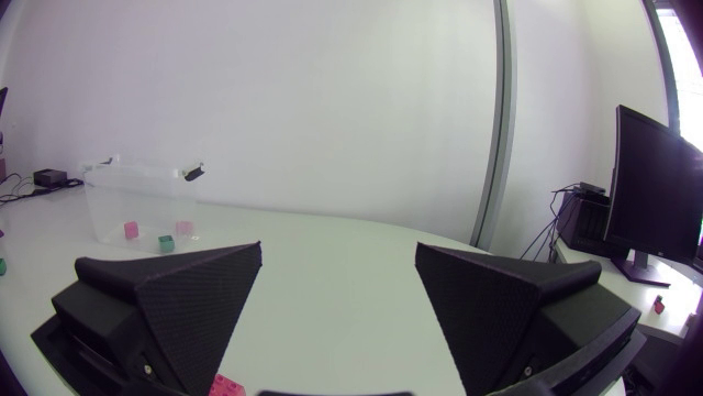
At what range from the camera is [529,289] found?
4.0cm

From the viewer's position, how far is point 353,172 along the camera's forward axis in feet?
2.664

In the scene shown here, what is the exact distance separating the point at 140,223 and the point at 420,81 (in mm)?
896

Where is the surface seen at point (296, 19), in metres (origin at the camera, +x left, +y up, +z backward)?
(0.149, 0.544, -0.679)

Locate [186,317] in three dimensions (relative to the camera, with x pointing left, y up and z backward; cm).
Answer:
(4.1, -3.5, -5.0)

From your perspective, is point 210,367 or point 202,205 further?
point 202,205

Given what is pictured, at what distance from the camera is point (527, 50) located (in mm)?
812

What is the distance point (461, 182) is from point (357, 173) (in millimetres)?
413

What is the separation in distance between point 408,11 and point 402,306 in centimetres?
90.5

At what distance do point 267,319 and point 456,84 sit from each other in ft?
2.997

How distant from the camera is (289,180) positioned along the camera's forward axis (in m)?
0.789

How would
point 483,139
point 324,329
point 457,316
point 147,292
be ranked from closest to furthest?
point 147,292, point 457,316, point 324,329, point 483,139

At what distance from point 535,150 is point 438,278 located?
4.022ft

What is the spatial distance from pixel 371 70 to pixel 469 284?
79.9 centimetres

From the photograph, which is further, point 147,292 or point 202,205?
point 202,205

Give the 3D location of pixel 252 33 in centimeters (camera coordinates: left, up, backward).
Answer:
(29.2, 49.5, -67.0)

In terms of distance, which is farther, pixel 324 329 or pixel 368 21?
pixel 368 21

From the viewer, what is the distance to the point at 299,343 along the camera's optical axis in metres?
0.271

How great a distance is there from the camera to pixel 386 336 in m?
0.302

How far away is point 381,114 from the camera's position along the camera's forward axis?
0.786m

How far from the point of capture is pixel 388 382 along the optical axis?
0.218 meters

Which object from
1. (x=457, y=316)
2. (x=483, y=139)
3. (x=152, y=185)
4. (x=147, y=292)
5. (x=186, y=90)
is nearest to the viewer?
(x=147, y=292)

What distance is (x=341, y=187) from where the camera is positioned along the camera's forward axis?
817 millimetres
